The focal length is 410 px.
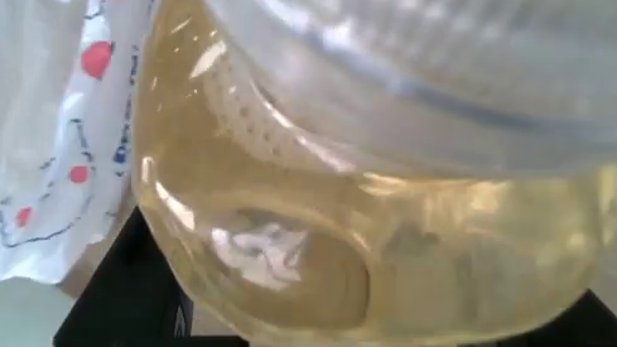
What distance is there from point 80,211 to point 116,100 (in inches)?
3.35

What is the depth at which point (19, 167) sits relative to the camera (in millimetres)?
346

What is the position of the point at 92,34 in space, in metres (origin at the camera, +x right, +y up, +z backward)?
(-0.143, 0.092, -0.259)

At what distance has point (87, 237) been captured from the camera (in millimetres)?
303

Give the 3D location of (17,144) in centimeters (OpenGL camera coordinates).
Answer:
(-26.5, 2.6, -35.1)

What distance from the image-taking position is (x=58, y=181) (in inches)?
10.68

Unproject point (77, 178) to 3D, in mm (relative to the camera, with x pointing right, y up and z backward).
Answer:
(-160, -4, -273)

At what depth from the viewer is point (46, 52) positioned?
375 mm

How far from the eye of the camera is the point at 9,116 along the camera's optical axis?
349mm

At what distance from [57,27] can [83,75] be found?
17.4cm

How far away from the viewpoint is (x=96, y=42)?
0.855 ft

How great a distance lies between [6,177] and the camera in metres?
0.335

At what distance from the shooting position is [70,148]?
0.268 m

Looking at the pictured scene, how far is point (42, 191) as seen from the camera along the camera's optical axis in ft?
0.887
